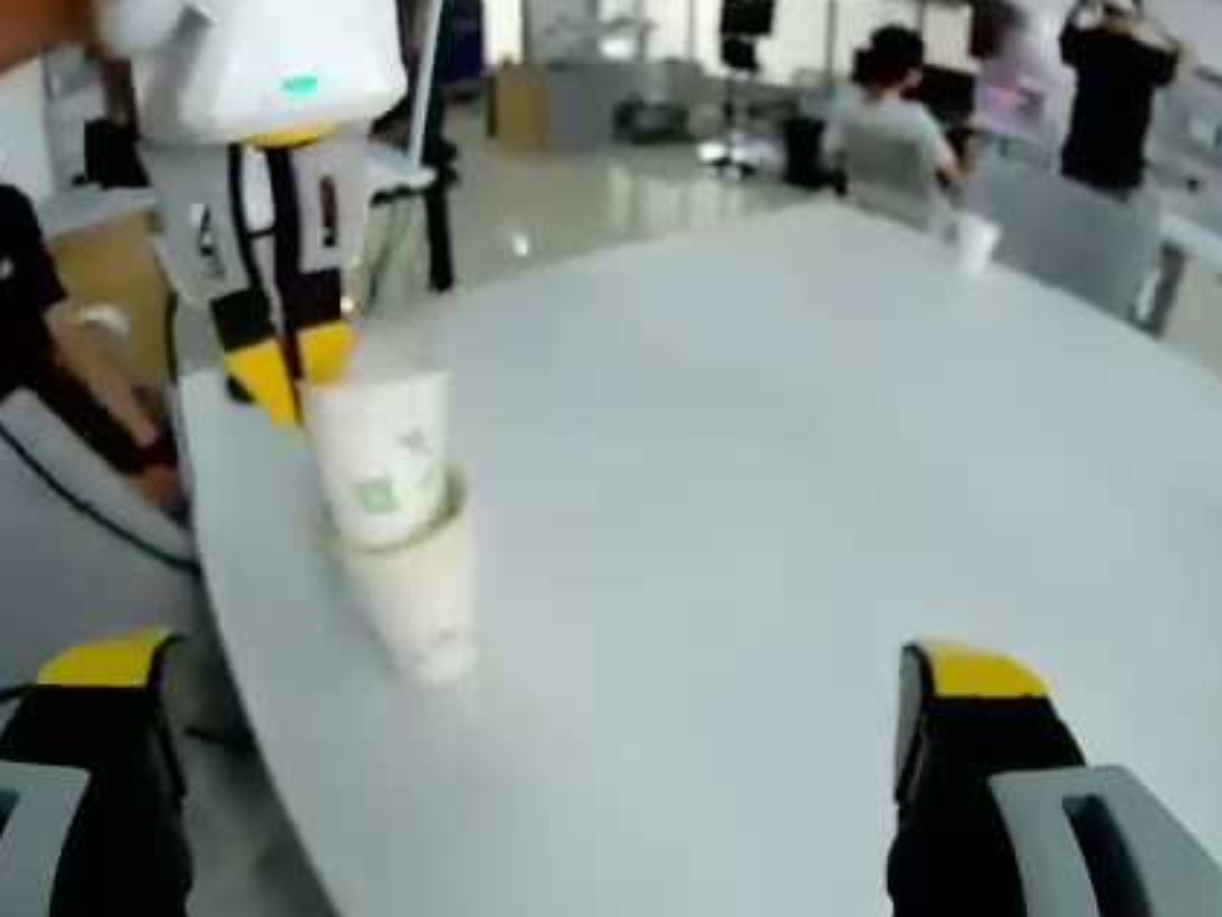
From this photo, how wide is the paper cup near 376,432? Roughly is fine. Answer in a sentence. The estimated width of the paper cup near 376,432 is 5cm.
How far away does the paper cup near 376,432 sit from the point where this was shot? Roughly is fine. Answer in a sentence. The paper cup near 376,432 is at a depth of 23cm.
